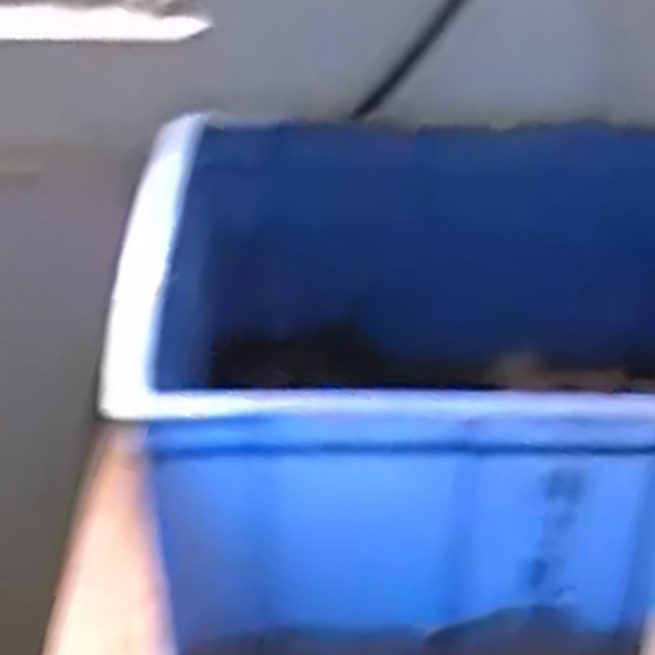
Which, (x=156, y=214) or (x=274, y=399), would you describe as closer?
(x=274, y=399)

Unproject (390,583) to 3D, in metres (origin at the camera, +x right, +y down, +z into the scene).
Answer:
(0.040, 0.165, 0.827)

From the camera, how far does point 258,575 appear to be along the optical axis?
0.823 m

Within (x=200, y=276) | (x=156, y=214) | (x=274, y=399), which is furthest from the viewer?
(x=200, y=276)

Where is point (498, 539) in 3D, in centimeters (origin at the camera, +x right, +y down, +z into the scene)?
(10.8, 13.5, 81.1)

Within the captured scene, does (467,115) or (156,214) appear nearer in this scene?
(156,214)

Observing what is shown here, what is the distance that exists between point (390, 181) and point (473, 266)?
110mm

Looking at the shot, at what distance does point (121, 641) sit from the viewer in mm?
885

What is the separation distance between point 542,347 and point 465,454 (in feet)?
1.424

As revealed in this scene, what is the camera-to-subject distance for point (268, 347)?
112.3cm

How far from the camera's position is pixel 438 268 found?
1.139 meters

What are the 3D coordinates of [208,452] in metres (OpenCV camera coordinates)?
(-0.070, 0.074, 0.769)

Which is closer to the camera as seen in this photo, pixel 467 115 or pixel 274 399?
pixel 274 399

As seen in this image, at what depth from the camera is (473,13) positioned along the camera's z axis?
103.1 centimetres

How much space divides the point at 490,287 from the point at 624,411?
41.1 centimetres

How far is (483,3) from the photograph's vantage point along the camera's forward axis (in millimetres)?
1027

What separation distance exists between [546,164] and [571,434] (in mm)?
405

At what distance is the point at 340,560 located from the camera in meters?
0.819

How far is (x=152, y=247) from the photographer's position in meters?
0.897

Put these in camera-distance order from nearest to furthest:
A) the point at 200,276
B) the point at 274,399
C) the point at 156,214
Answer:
the point at 274,399 < the point at 156,214 < the point at 200,276

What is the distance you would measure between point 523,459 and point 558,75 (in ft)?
1.364

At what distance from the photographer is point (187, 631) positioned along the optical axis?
0.848 m

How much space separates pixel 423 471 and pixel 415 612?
0.116 m
